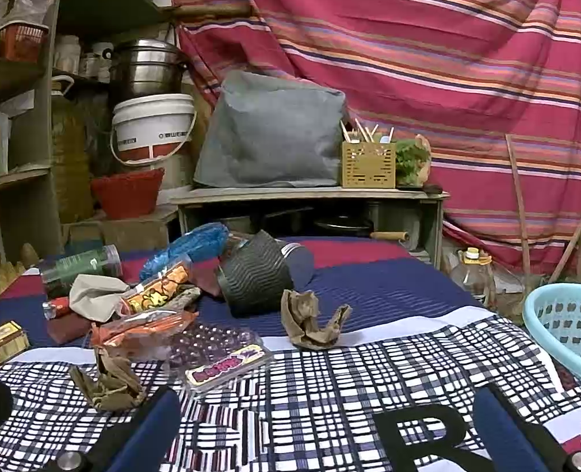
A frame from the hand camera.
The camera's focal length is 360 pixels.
Please tell me whether the spot at pixel (380, 423) or the spot at pixel (512, 155) is farther from the camera.
Answer: spot at pixel (512, 155)
How far does the camera sit from the spot at pixel (547, 253)? (Unit: cm) Just the number.
Answer: 133.4
Can you tell if the spot at pixel (570, 305) is closer to the camera than the spot at pixel (463, 281)? Answer yes or no.
Answer: yes
Who's closer to the camera, the spot at pixel (526, 471) or the spot at pixel (556, 47)?
Answer: spot at pixel (526, 471)
